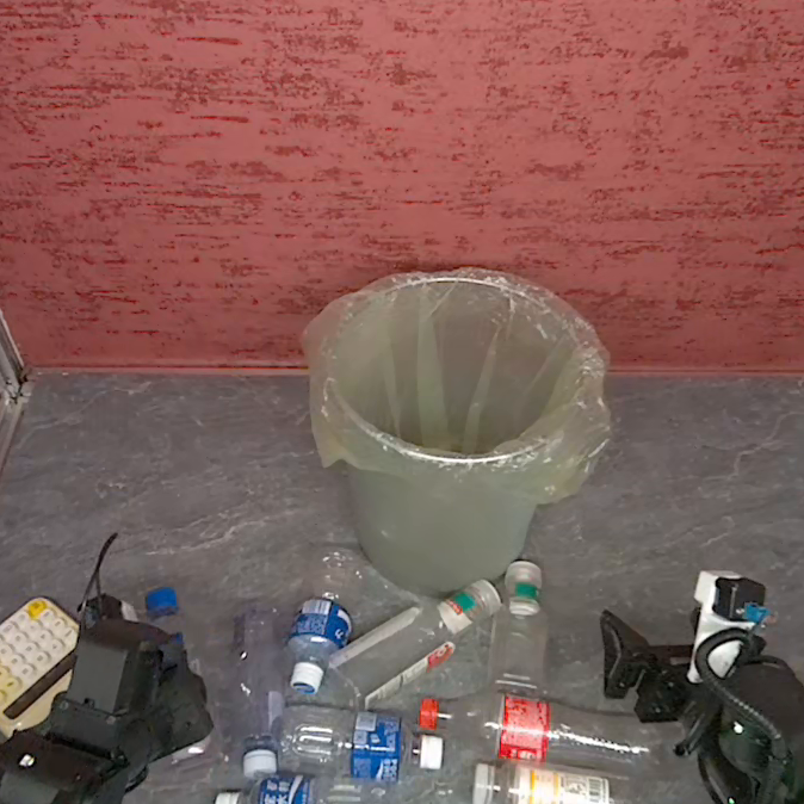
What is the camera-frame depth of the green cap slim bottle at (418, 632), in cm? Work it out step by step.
Edges: (340, 677), (496, 587)
Actual size ≈ 20.0 cm
Size in the image = √((496 − 340)² + (677 − 587)²) = 180 px
Focal length ≈ 860 px
Distance from the camera = focal length × actual size ÷ size in the image = 860 × 20.0 ÷ 180 = 95.6 cm
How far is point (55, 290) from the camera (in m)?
1.17
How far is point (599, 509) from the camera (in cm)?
109.7
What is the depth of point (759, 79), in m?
0.93
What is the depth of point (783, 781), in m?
0.60
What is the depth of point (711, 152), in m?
0.99
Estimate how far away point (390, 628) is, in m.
0.94
